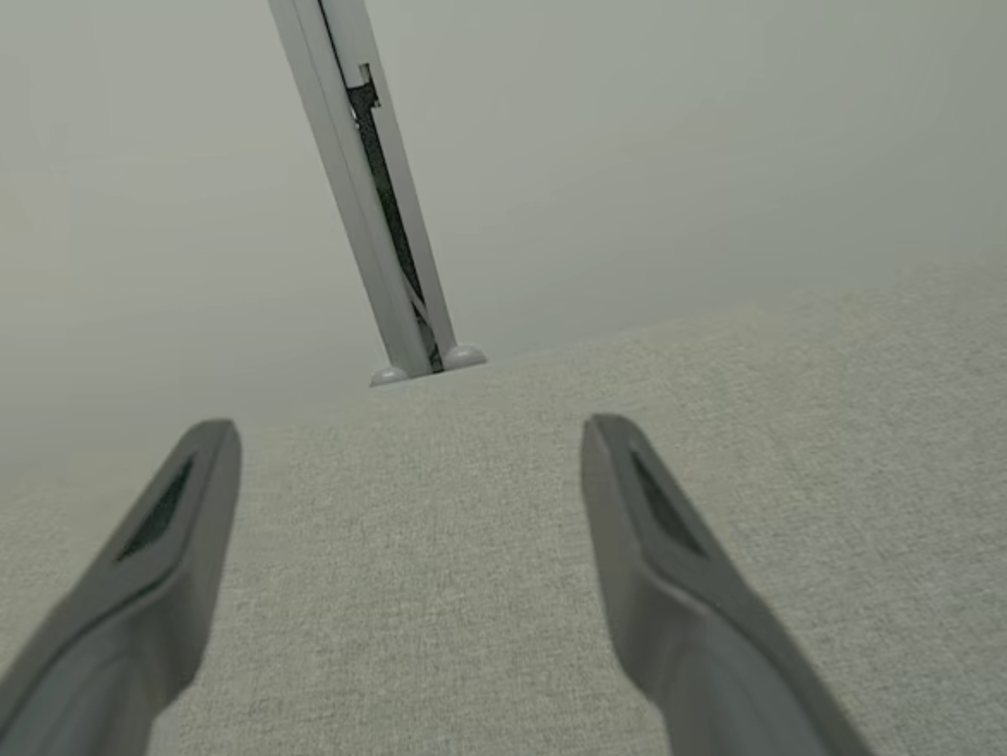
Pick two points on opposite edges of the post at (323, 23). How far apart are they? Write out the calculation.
Real size ~ 7.0 cm
Endpoints: (281, 36), (367, 10)
Size in pixels = sqrt((367 - 281)**2 + (36 - 10)**2) = 90 px
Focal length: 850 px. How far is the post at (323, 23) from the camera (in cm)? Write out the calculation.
Distance = focal length * real size / size in pixels = 850 * 7.0 / 90 = 66.1 cm
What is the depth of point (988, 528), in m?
0.271
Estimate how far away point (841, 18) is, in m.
0.641
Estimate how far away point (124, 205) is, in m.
0.729
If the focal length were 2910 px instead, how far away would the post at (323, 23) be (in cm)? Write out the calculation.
Distance = focal length * real size / size in pixels = 2910 * 7.0 / 90 = 226.3 cm
